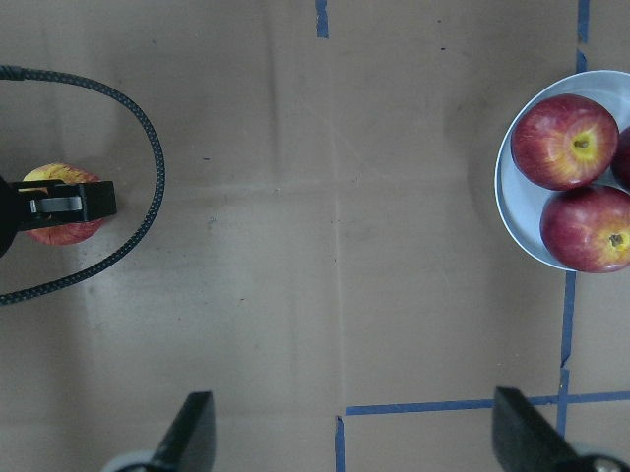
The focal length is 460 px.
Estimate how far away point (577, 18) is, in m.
0.41
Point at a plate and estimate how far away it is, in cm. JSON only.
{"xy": [522, 201], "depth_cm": 43.3}
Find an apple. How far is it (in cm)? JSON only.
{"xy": [563, 143], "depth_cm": 36.0}
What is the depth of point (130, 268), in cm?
44.9
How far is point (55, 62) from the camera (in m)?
0.41
